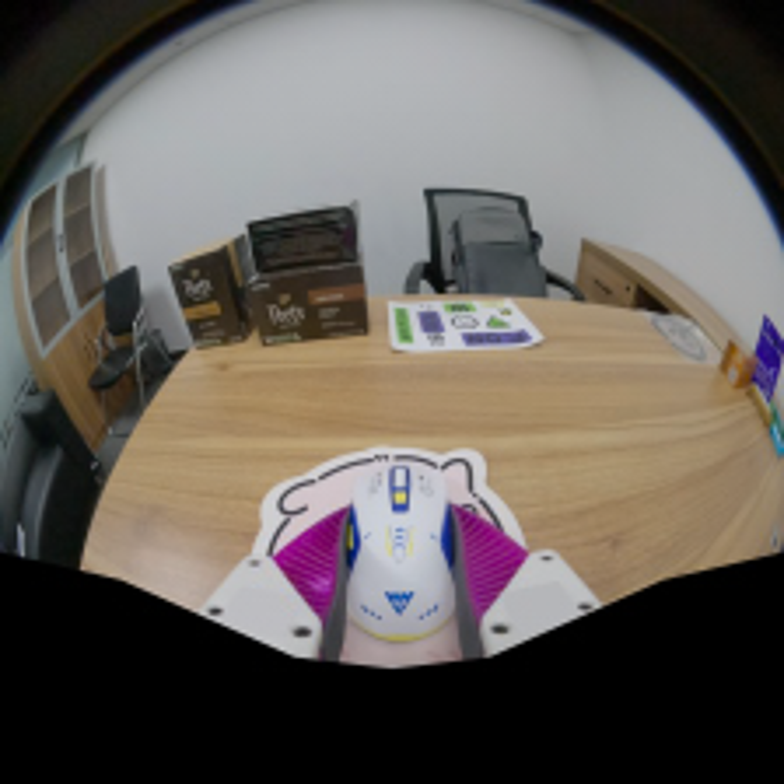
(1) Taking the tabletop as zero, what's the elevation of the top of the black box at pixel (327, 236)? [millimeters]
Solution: approximately 163 mm
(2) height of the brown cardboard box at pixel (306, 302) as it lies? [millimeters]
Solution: approximately 94 mm
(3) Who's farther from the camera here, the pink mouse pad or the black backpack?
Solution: the black backpack
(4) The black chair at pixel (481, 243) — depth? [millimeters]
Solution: approximately 919 mm
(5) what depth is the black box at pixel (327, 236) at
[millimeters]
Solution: approximately 325 mm
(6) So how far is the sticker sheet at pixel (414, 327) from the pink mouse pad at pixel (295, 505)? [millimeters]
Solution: approximately 280 mm
